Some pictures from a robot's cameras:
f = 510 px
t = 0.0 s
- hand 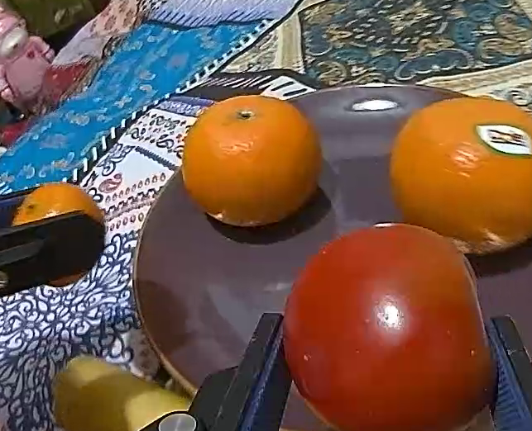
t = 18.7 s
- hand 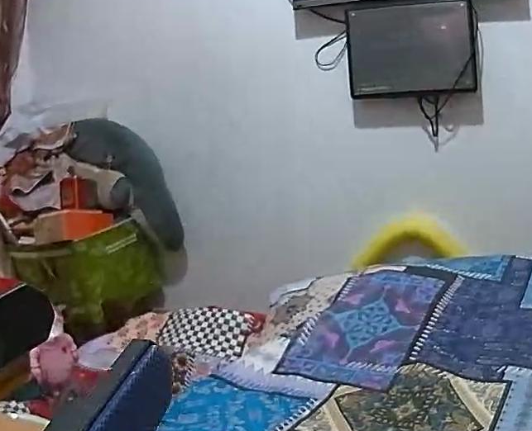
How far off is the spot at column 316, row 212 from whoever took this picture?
174.6cm.
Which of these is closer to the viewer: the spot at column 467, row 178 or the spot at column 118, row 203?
The spot at column 467, row 178.
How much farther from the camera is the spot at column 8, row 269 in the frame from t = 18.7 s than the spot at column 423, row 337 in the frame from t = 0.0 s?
166.5cm.
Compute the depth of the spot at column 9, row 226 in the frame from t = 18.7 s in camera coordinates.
175.5cm.
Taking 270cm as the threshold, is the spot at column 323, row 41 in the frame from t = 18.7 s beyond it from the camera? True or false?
False.
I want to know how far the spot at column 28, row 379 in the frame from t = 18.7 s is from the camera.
110.2cm.
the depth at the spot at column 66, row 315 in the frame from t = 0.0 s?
24.6cm.
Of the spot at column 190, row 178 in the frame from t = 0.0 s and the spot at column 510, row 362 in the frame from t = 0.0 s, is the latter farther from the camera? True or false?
False.
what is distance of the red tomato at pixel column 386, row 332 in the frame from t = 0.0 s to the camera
8.7cm.
